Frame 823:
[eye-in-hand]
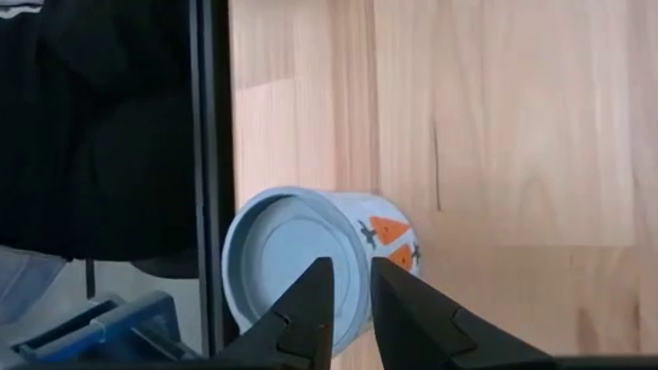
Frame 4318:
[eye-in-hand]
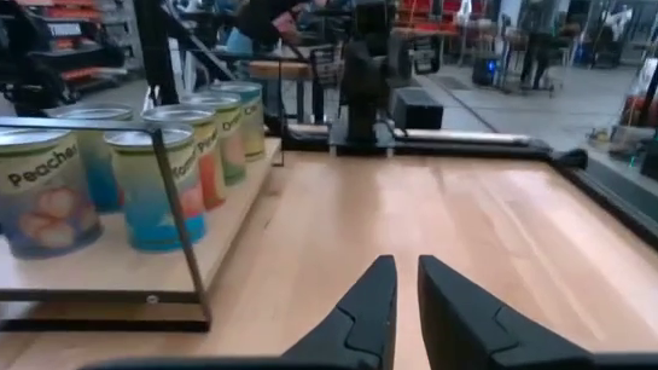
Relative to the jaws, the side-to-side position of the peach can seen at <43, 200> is 0.278 m to the left.
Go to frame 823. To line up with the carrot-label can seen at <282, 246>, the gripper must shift left.
